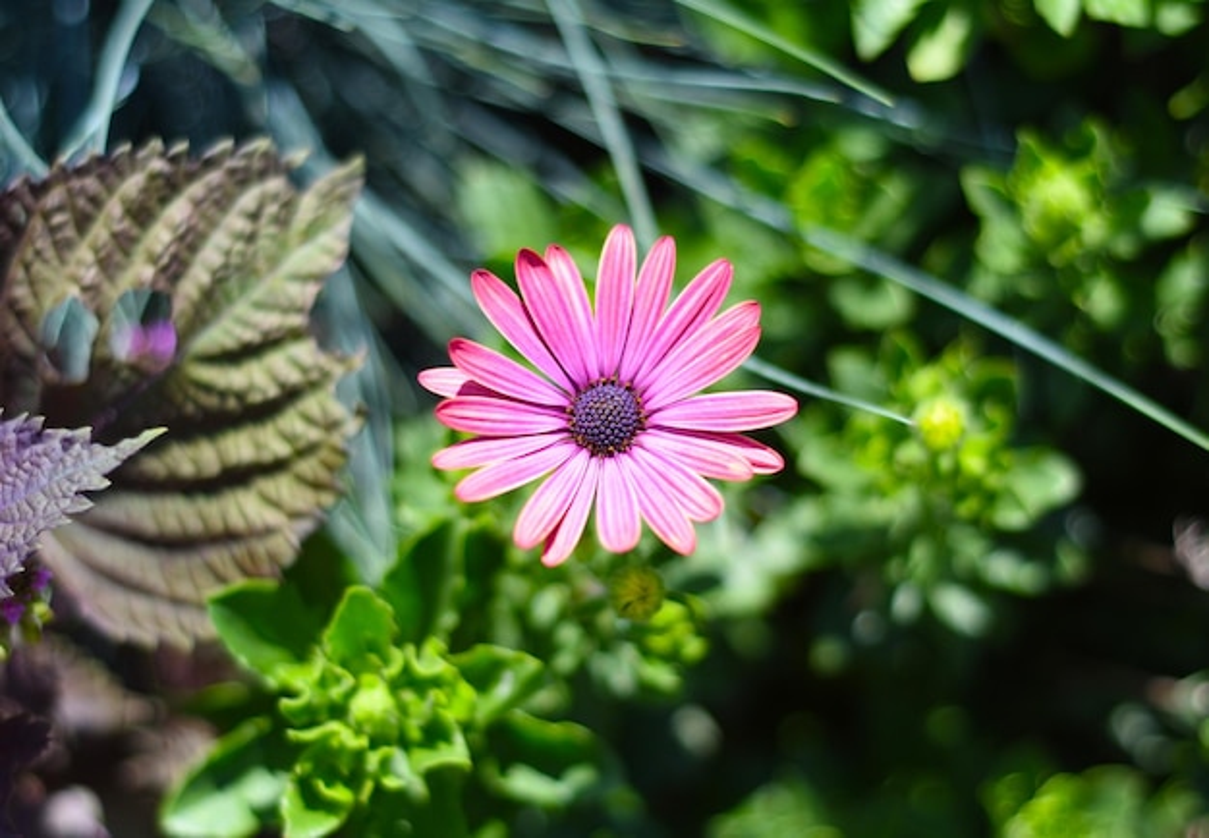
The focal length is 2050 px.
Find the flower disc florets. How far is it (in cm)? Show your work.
Pixel: (607, 418)
Edge pixels: (578, 443), (634, 391)
Apparent size = √((634 - 578)² + (443 - 391)²) = 76 px
Real size ≈ 1.3 cm
Depth = focal length · real size / apparent size = 2050 · 1.3 / 76 = 35.1 cm
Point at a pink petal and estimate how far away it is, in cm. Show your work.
Pixel: (727, 412)
Edge pixels: (649, 418), (796, 406)
Apparent size = √((796 - 649)² + (418 - 406)²) = 147 px
Real size ≈ 2.4 cm
Depth = focal length · real size / apparent size = 2050 · 2.4 / 147 = 33.5 cm
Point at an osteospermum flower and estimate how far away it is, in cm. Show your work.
Pixel: (605, 400)
Edge pixels: (439, 408), (787, 396)
Apparent size = √((787 - 439)² + (408 - 396)²) = 348 px
Real size ≈ 5.7 cm
Depth = focal length · real size / apparent size = 2050 · 5.7 / 348 = 33.6 cm
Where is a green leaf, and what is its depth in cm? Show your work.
Pixel: (427, 580)
Edge pixels: (404, 640), (449, 520)
Apparent size = √((449 - 404)² + (640 - 520)²) = 128 px
Real size ≈ 2.3 cm
Depth = focal length · real size / apparent size = 2050 · 2.3 / 128 = 36.8 cm
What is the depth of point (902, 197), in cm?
43.4
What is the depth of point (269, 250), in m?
0.358
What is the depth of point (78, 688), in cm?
41.0
